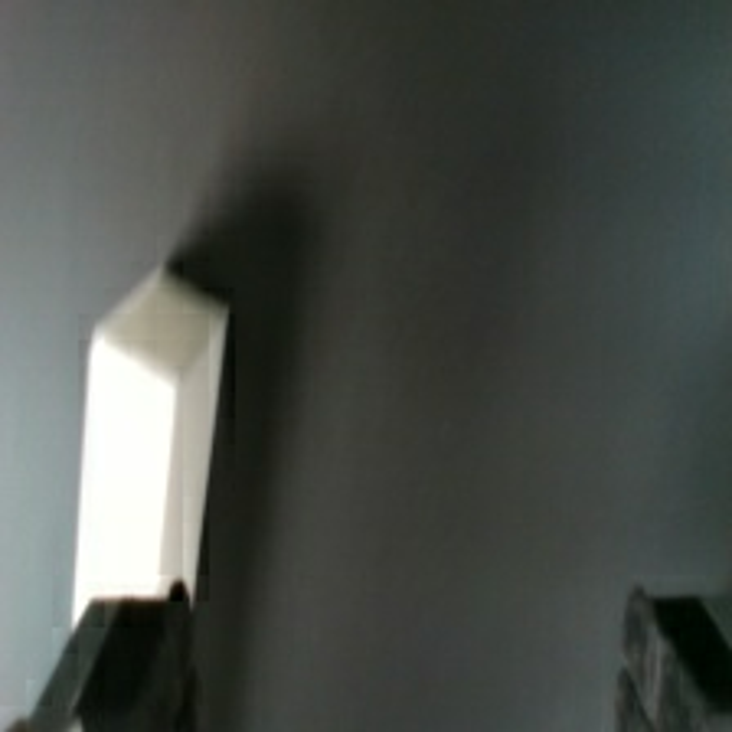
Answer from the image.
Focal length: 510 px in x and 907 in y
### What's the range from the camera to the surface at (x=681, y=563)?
5.7 in.

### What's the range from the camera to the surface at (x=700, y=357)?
5.3 in.

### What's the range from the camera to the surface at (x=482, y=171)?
5.2 in.

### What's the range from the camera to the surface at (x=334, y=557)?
6.2 in.

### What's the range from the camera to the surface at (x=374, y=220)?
5.4 in.

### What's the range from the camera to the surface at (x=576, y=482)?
5.7 in.

